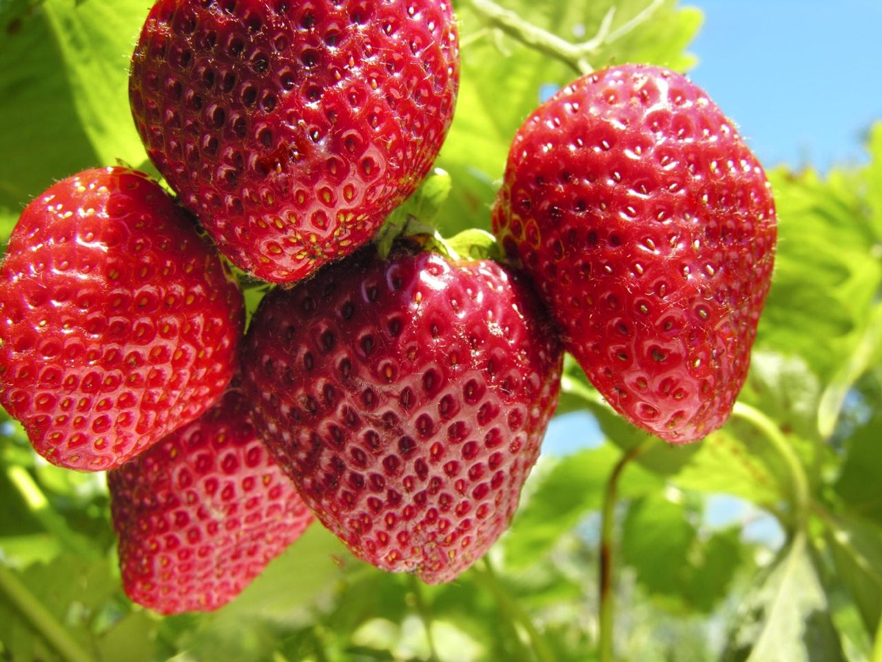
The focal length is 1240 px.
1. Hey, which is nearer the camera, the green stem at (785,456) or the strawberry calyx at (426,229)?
the strawberry calyx
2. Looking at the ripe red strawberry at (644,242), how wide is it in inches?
1.1 in
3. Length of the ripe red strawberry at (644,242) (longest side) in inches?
1.7 in
